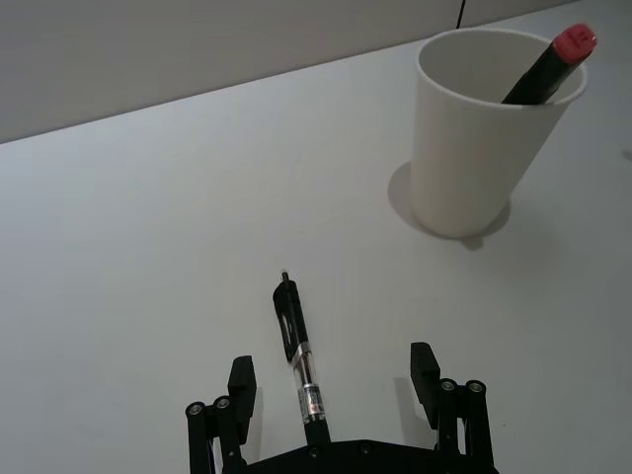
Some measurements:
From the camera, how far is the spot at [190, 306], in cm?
24.1 centimeters
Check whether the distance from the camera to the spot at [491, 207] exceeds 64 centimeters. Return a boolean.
false
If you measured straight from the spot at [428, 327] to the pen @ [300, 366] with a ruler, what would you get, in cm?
8.3 centimeters
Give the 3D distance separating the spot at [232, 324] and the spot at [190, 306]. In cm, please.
3.0 centimeters
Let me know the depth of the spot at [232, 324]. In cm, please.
23.6 centimeters
